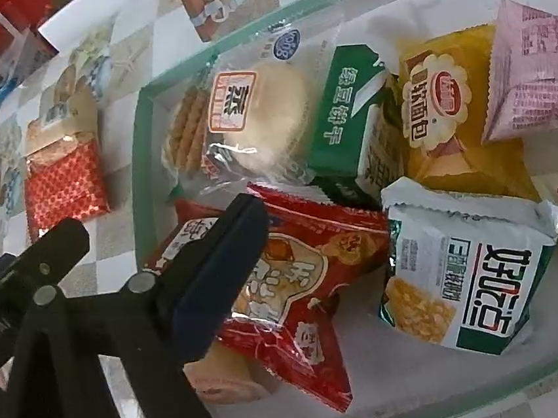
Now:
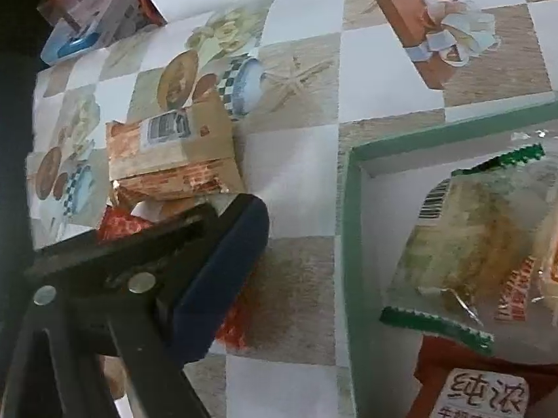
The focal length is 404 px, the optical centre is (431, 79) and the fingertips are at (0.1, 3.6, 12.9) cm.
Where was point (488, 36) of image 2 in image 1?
out of view
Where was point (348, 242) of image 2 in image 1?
[138, 147]
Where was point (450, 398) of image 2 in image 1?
[181, 235]
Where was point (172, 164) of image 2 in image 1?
[57, 139]
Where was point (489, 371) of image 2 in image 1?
[207, 217]
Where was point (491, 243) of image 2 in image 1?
[187, 117]
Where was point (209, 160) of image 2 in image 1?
[76, 132]
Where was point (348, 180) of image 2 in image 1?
[139, 109]
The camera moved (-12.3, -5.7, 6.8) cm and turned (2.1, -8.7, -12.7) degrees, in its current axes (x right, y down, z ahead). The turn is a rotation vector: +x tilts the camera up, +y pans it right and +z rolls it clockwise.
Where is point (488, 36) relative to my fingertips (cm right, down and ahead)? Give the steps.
Same point in image 1: out of view, so can't triangulate
Estimated depth ~ 24.8 cm
Right of the camera = (x - centre x) * depth / focal length = (488 - 431) * 24.8 / 404 = 3.5 cm
Down from the camera = (y - centre y) * depth / focal length = (36 - 79) * 24.8 / 404 = -2.6 cm
Offset = (right, down, depth) - fingertips = (3.5, -2.6, 24.8) - (0.1, 3.6, 12.9) = (3.4, -6.2, 11.9) cm
Between the fingers? no
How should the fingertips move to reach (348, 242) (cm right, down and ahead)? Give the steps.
Same point in image 1: (138, 147)
Lens distortion: too large to triangulate
Estimated depth ~ 16.0 cm
Right of the camera ~ -3.5 cm
Down from the camera ~ 7.0 cm
Offset = (right, down, depth) - fingertips = (-3.5, 7.0, 16.0) - (0.1, 3.6, 12.9) = (-3.6, 3.4, 3.1) cm
Between the fingers? no
